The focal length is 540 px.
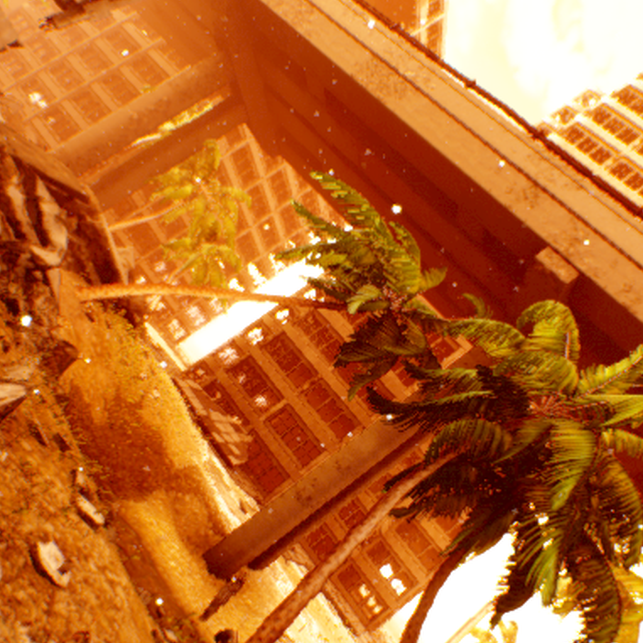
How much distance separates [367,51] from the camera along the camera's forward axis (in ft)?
89.1

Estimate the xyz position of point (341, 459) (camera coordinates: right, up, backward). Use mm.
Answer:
(850, -5742, -21412)

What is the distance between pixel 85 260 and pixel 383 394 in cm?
2291

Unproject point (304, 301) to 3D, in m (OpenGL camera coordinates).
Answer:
(-0.51, 0.51, -17.75)

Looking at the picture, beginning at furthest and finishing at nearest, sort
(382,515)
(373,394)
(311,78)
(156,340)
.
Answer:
(156,340) > (311,78) > (373,394) > (382,515)

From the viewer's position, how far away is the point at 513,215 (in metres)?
21.8

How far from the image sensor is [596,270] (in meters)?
20.0

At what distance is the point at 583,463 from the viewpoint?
1060cm

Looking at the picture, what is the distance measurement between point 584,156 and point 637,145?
4.10 meters

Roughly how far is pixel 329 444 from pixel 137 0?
26.0 metres

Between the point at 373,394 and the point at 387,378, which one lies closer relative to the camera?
the point at 373,394

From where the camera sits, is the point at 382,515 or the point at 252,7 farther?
the point at 252,7

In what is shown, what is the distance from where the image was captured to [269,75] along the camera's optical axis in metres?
34.9

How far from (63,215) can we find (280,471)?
25.4 meters

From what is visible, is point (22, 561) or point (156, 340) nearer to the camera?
point (22, 561)

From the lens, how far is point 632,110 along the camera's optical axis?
49.2 meters

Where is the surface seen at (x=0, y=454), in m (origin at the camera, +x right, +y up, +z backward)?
(-3.57, -1.53, -6.03)

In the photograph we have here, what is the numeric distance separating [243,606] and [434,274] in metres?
14.5

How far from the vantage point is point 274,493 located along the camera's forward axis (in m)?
34.6

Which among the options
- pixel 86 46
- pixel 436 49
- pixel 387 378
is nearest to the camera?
pixel 387 378

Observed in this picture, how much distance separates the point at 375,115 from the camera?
87.8 feet

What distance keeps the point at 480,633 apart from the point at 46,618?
159 feet

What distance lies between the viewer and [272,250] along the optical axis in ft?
221
